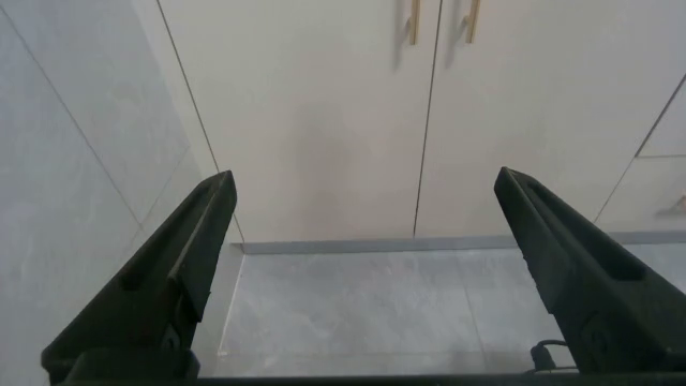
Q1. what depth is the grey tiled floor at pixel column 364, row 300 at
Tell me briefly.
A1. About 32.9 inches.

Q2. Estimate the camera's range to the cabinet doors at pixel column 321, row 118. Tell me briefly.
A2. 24.4 inches or so.

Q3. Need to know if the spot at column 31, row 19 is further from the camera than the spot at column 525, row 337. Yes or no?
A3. No

